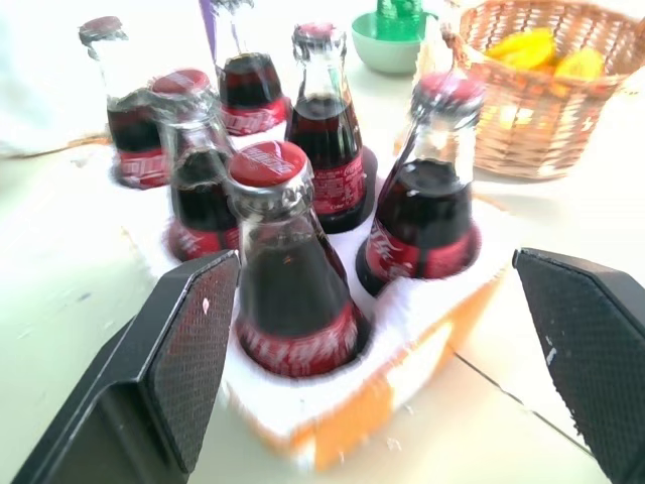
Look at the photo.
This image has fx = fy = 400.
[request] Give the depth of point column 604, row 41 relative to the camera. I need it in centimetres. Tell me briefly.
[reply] It's 40.9 cm away.
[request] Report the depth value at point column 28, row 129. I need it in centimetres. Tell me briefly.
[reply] It's about 43.2 cm away.
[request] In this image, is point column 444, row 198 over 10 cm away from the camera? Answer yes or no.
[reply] Yes.
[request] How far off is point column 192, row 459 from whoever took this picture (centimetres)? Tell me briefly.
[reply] It's roughly 7.0 cm from the lens.
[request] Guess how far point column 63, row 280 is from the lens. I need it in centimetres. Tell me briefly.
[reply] Somewhere near 33.1 cm.
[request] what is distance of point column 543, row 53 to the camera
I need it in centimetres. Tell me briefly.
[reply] It's roughly 42.8 cm from the lens.
